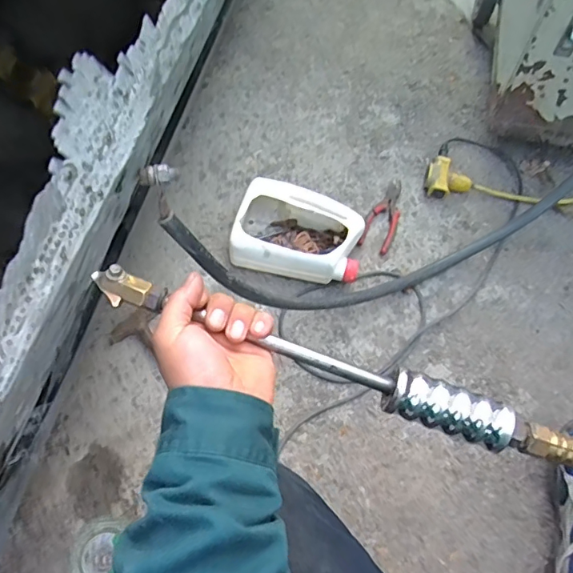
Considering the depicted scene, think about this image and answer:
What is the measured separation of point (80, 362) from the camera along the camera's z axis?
85.5 cm

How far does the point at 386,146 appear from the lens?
107.5 cm

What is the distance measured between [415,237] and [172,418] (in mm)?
741

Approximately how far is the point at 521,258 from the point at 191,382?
0.81m

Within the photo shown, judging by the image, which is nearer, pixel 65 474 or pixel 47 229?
pixel 47 229

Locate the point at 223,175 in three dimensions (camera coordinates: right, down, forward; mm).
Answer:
(-130, -229, 1031)

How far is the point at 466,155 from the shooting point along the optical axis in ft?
3.51

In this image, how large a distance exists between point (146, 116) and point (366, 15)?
975 mm

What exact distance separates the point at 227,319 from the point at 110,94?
0.24 metres

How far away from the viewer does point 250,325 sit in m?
0.41

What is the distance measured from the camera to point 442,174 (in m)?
1.00

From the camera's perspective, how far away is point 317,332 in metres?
0.88

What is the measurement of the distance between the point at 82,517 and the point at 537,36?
3.377 ft

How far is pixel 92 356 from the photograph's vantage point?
858 millimetres

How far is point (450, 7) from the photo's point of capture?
1.29 m

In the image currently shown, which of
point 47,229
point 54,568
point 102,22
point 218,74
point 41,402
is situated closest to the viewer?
point 47,229

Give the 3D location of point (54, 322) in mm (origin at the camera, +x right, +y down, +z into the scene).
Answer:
(-201, 31, 432)

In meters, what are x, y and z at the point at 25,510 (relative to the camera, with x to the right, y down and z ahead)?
(-0.391, 0.335, 0.746)

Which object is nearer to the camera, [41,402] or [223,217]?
[41,402]

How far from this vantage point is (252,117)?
111.2cm

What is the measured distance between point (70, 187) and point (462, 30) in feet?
3.87

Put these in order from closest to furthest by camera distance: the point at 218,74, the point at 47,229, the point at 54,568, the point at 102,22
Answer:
1. the point at 47,229
2. the point at 54,568
3. the point at 102,22
4. the point at 218,74
